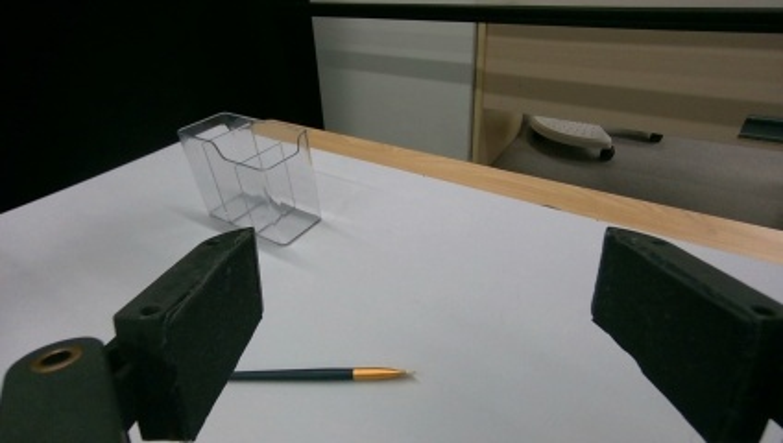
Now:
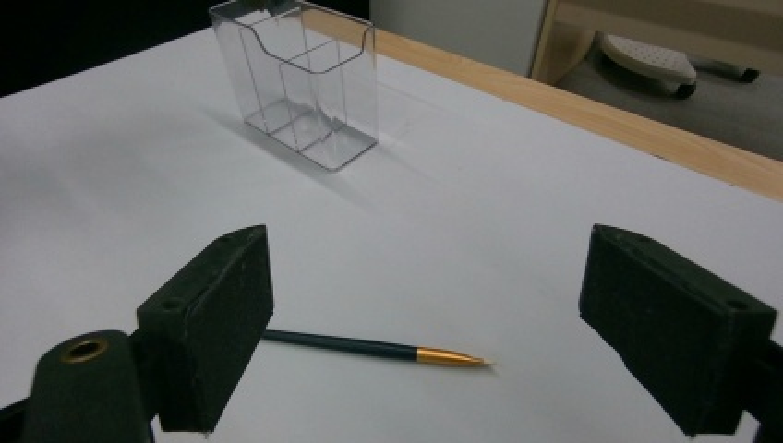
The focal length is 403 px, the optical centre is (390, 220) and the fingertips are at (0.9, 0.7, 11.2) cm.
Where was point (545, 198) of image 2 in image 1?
[457, 247]
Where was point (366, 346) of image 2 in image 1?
[310, 373]
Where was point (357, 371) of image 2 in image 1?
[303, 395]
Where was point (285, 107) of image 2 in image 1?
[242, 200]
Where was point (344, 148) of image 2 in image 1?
[293, 227]
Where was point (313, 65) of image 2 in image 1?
[263, 164]
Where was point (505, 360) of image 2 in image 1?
[423, 370]
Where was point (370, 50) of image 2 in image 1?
[305, 147]
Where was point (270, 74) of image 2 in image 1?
[228, 175]
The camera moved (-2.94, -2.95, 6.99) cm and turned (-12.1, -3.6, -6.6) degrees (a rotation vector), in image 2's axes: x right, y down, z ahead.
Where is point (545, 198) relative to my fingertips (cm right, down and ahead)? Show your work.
In image 1: (457, 247)
Lens distortion: small
Corrected for the turn = (457, 247) rotated by (12.1, 3.6, 6.6) degrees = (485, 171)
Parallax in x = 485 − 545 = -60 px
Pixels from centre = 485 − 390 = 95 px
Depth = (focal length × move right − pixels from centre × move ahead) ÷ parallax = (403 × (-2.94) − 95 × 6.99) ÷ (-60) = (-1184.82 − 664.05) ÷ (-60) = -1848.87 ÷ (-60) = 30.8 cm
Right of the camera = (x − centre x) × depth ÷ focal length = (545 − 390) × 30.8 ÷ 403 = 11.8 cm
Down from the camera = (y − centre y) × depth ÷ focal length = (198 − 220) × 30.8 ÷ 403 = -1.7 cm
From the fingertips = (right, down, depth) − fingertips = (11.8, -1.7, 30.8) − (0.9, 0.7, 11.2) = (10.9, -2.4, 19.6) cm
Would closing now pinch that exact spot? no
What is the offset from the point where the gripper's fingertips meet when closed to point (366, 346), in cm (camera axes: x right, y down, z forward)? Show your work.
In image 1: (310, 373)
Lens distortion: small
Corrected for the turn = (310, 373) rotated by (12.1, 3.6, 6.6) degrees = (328, 273)
Parallax in y = 273 − 346 = -73 px
Pixels from centre = 273 − 220 = 53 px
Depth = (focal length × move down − pixels from centre × move ahead) ÷ parallax = (403 × (-2.95) − 53 × 6.99) ÷ (-73) = (-1188.85 − 370.47) ÷ (-73) = -1559.32 ÷ (-73) = 21.4 cm
Right of the camera = (x − centre x) × depth ÷ focal length = (366 − 390) × 21.4 ÷ 403 = -1.3 cm
Down from the camera = (y − centre y) × depth ÷ focal length = (346 − 220) × 21.4 ÷ 403 = 6.7 cm
From the fingertips = (right, down, depth) − fingertips = (-1.3, 6.7, 21.4) − (0.9, 0.7, 11.2) = (-2.2, 6.0, 10.2) cm
Would closing now pinch that exact spot? no
